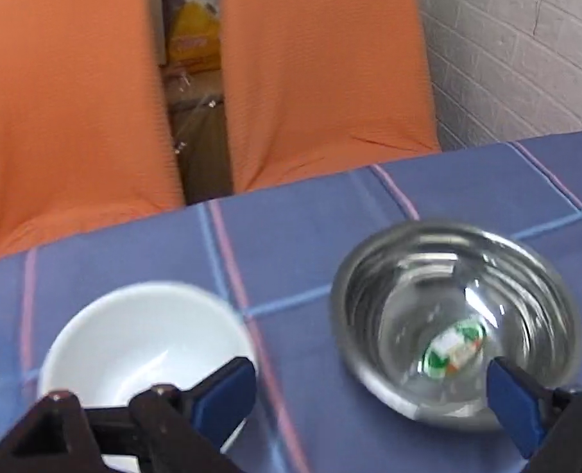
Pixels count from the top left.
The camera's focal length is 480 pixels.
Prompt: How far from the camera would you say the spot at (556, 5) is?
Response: Roughly 60.5 centimeters from the viewpoint.

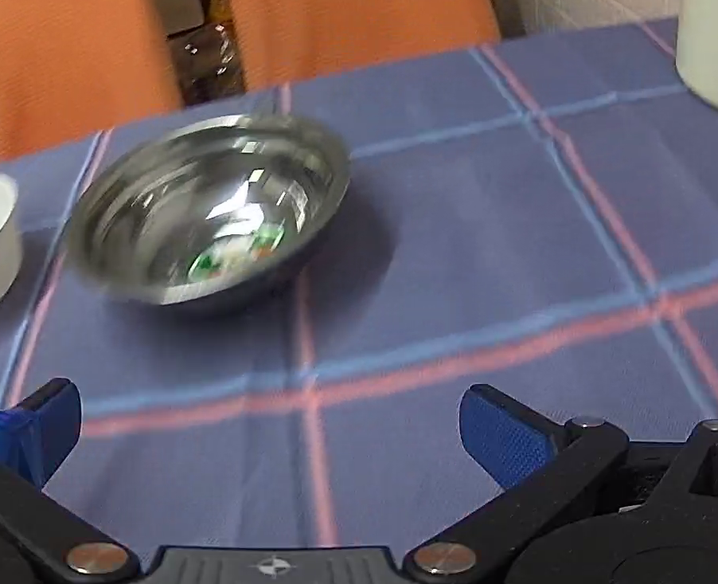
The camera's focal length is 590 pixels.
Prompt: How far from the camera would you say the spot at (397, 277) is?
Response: Roughly 26.8 centimeters from the viewpoint.

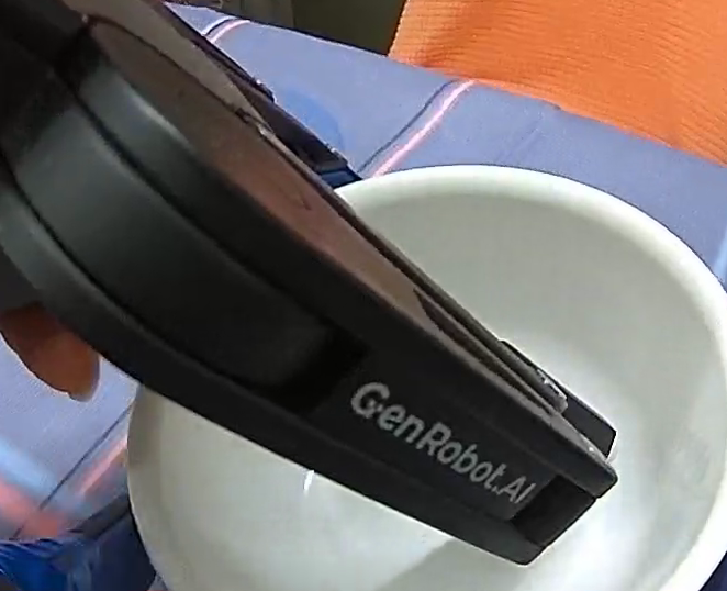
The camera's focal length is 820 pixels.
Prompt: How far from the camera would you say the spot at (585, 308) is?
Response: Roughly 14.3 centimeters from the viewpoint.

